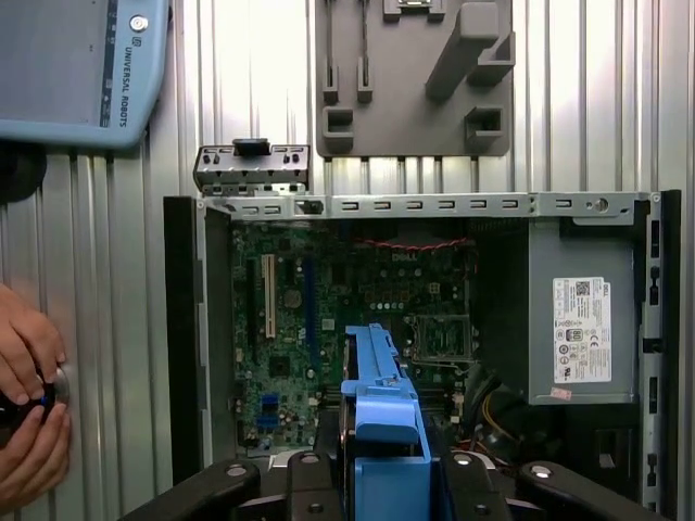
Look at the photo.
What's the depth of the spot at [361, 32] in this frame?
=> Roughly 449 millimetres.
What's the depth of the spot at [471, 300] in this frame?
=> Roughly 448 millimetres.
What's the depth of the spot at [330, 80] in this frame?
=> Roughly 436 millimetres.
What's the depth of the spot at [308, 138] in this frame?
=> Roughly 460 millimetres.
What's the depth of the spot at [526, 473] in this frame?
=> Roughly 104 millimetres.
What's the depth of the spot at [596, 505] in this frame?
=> Roughly 93 millimetres.
